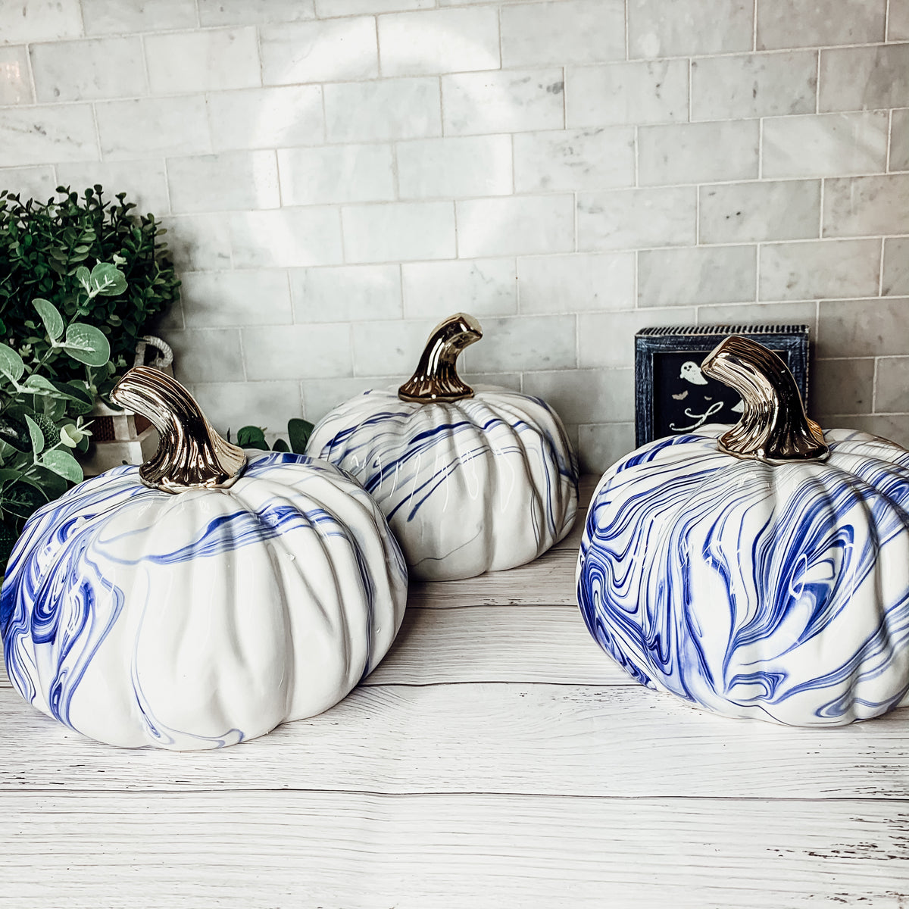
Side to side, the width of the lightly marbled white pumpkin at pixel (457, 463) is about 0.25 m.
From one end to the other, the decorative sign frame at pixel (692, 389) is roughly 0.20 m.
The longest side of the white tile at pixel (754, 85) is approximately 0.14 m.
